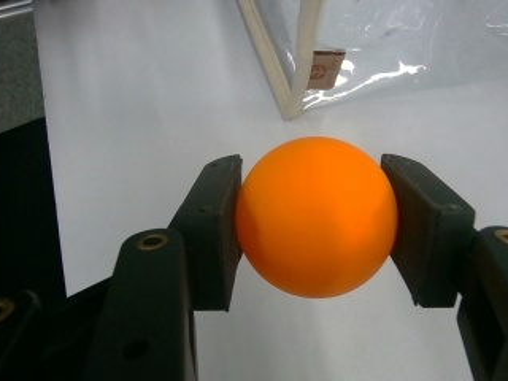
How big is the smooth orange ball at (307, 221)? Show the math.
Real size ≈ 4.3 cm
Edge pixels: (245, 253), (388, 181)
Size in pixels = √((388 - 245)² + (253 - 181)²) = 160 px
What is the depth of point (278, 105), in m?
0.234
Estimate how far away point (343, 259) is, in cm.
8.4
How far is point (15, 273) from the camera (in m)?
0.308
